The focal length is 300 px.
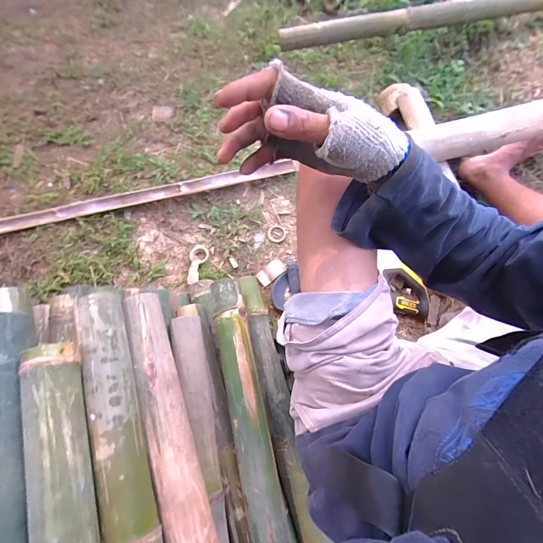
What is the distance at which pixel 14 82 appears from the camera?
1.060 m

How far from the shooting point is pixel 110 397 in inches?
17.10

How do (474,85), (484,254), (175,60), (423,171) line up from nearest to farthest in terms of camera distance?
(423,171) < (484,254) < (474,85) < (175,60)

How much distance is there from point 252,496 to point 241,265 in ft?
1.686

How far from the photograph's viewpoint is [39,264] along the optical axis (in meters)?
0.795

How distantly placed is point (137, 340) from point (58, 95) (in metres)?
1.043

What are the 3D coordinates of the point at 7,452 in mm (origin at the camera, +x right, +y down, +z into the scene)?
(-339, 233, 380)

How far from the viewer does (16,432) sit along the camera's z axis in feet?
1.284

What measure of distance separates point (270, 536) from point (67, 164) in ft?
3.570

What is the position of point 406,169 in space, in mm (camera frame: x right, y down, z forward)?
(134, -102, 294)

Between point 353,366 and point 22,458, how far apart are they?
45.2 centimetres

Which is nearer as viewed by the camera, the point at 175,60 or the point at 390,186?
the point at 390,186

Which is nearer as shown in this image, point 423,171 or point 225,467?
point 423,171

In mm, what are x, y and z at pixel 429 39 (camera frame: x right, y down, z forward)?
(532, -781, 997)

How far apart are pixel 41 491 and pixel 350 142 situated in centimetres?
51.8

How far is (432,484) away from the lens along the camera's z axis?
7.05 inches

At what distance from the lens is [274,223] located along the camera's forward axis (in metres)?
0.870

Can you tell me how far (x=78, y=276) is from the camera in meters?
0.782

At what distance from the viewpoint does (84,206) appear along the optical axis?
2.751 feet

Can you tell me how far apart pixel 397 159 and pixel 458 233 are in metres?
0.128

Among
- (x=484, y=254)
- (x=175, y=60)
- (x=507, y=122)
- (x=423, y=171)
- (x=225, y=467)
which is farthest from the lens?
(x=175, y=60)

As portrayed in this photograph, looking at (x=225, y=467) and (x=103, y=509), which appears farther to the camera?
(x=225, y=467)

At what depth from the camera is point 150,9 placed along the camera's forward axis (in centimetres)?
127.2
